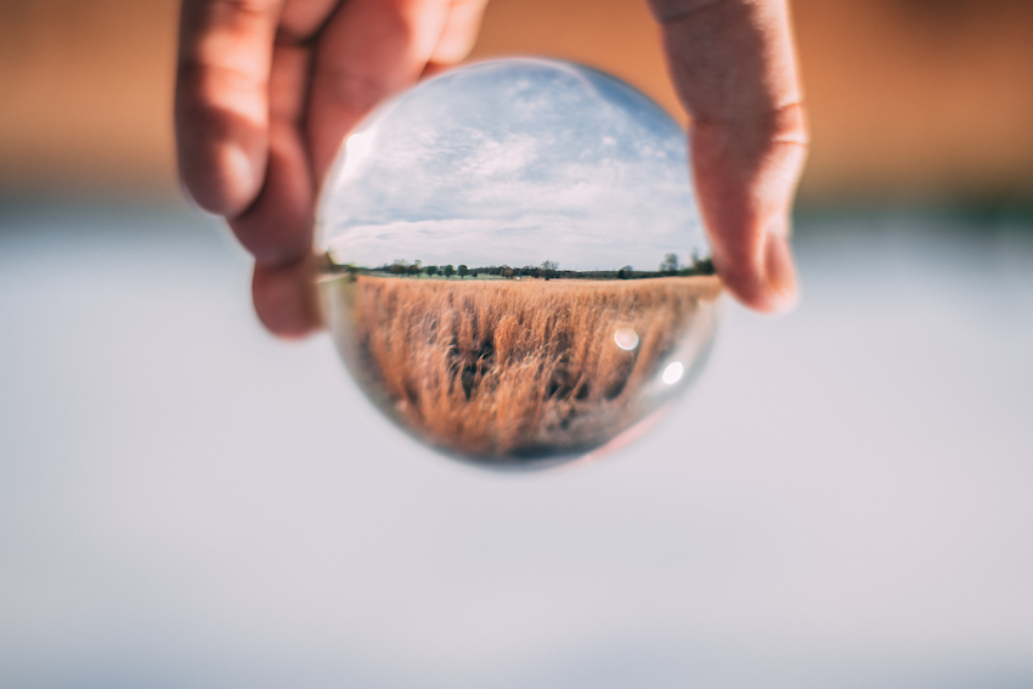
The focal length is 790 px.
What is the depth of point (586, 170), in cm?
14.0
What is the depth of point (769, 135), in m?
0.156
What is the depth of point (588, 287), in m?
0.138
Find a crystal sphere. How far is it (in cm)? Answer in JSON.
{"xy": [517, 260], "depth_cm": 13.6}
